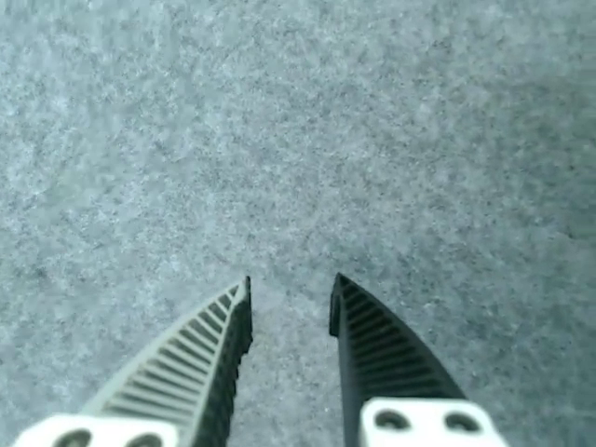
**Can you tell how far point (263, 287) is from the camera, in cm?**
20.0 centimeters

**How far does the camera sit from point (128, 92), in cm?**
21.1 centimeters

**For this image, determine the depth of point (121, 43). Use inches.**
8.4 inches

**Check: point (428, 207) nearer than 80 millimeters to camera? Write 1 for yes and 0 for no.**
0

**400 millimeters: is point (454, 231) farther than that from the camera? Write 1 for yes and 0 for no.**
0

